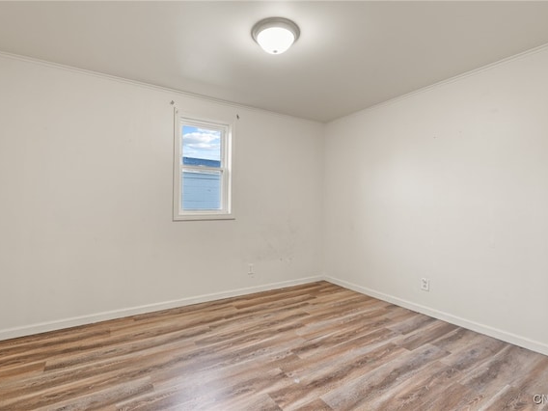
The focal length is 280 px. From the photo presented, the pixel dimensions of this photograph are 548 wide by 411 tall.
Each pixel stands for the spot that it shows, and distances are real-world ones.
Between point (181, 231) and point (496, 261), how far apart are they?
324 cm

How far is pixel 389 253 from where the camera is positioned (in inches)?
143

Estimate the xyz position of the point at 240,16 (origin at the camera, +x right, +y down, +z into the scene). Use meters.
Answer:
(-0.24, -1.36, 2.01)

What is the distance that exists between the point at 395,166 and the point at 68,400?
3788mm

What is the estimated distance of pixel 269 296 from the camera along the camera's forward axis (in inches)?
146

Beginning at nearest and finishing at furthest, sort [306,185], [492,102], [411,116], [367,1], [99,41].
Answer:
[367,1]
[99,41]
[492,102]
[411,116]
[306,185]

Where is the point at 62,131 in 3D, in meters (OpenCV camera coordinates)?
(-2.07, -0.72, 2.65)

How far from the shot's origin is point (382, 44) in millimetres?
2370

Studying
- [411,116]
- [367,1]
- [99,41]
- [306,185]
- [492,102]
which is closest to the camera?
[367,1]

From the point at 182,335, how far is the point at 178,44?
2.58 meters

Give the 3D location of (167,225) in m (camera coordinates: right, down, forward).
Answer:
(-1.25, 0.23, 3.21)

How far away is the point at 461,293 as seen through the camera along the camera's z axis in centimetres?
293

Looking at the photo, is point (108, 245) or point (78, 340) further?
point (108, 245)

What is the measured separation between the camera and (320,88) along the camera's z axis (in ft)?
10.6

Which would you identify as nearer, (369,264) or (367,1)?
(367,1)

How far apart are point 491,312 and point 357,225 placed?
69.2 inches

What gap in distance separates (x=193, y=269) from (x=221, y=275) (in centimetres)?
39

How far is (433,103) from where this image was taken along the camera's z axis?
3168 mm

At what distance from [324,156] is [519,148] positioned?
247 centimetres

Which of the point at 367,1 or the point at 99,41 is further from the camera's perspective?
the point at 99,41

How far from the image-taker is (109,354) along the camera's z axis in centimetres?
221

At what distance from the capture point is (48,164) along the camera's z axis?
8.52 feet

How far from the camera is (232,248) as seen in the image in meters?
3.69
